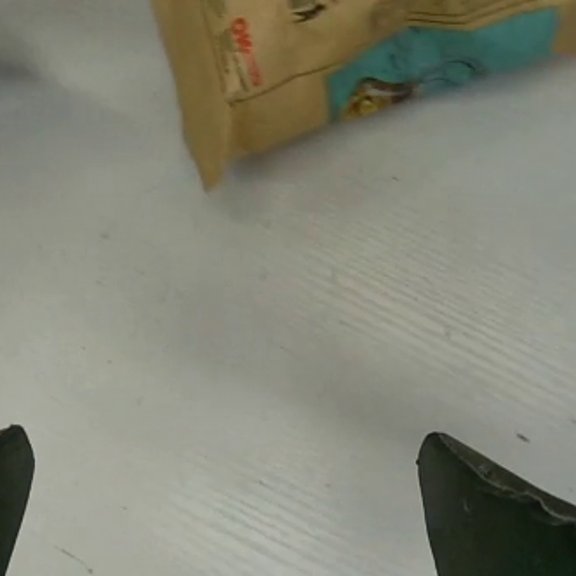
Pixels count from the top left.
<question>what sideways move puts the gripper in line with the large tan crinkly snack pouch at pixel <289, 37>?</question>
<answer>1.8 cm right, approximately.</answer>
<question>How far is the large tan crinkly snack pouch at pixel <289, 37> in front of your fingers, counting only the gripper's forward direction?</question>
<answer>14.9 cm more.</answer>
